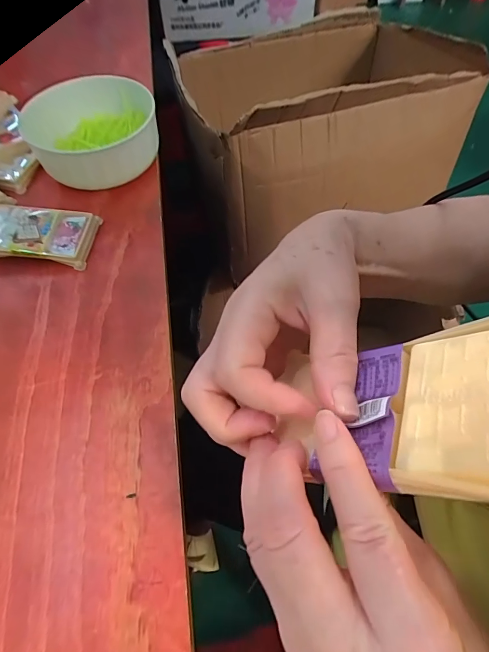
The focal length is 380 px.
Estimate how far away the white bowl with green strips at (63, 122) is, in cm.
47.6
